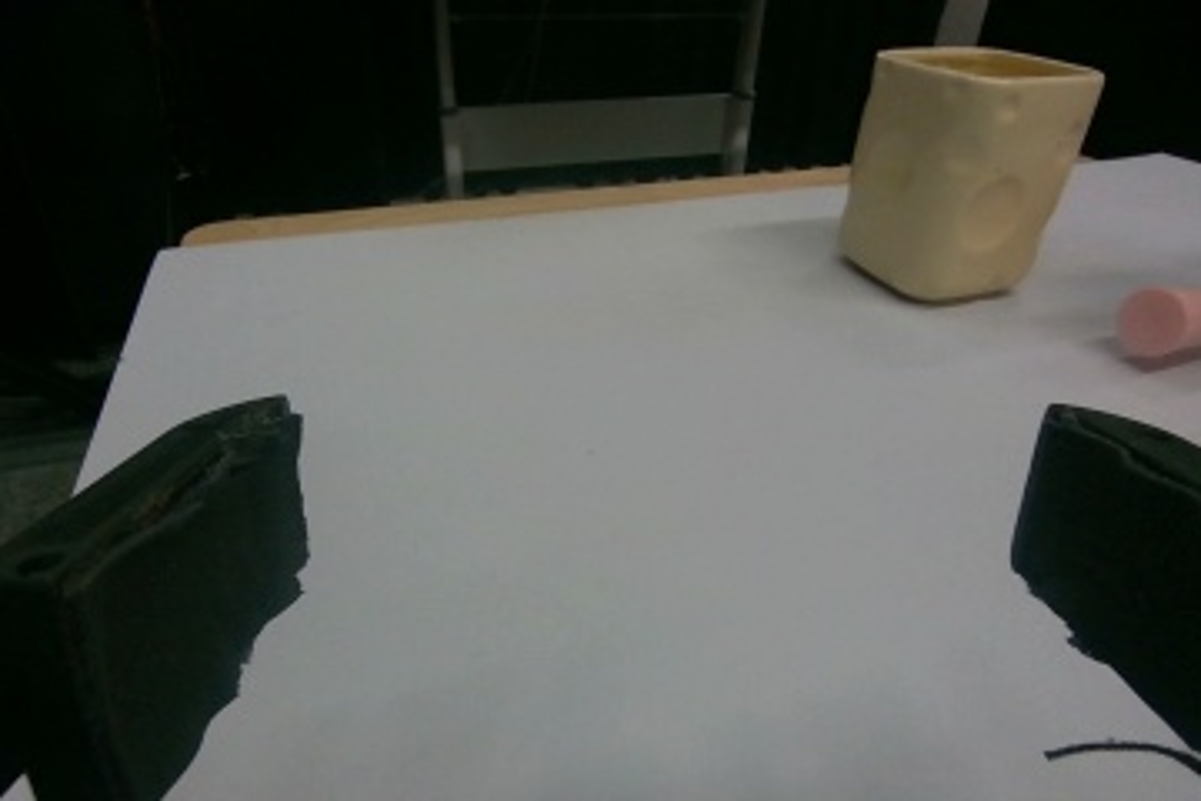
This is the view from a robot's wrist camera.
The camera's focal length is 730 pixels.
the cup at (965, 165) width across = 4 inches
